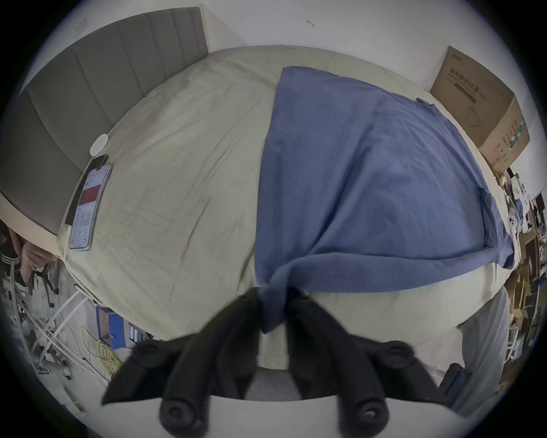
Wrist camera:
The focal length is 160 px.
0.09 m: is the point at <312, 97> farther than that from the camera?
yes
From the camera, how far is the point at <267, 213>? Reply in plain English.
The point at <267, 213> appears at a camera distance of 0.135 m.
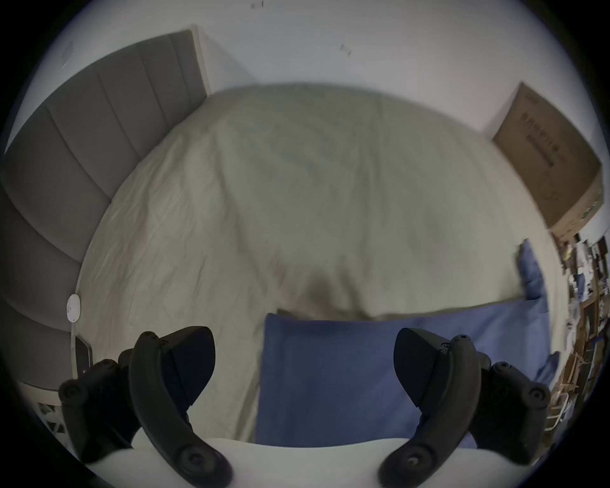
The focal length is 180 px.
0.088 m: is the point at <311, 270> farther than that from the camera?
yes
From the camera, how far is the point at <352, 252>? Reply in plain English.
The point at <352, 252> appears at a camera distance of 0.198 m.
